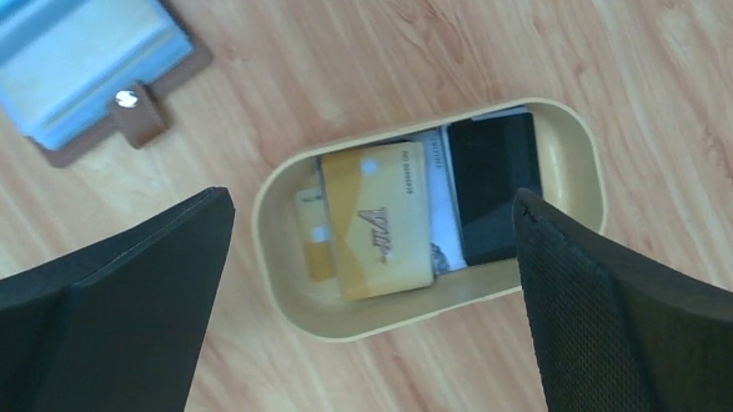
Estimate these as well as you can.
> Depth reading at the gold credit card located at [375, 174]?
Roughly 30.5 centimetres.
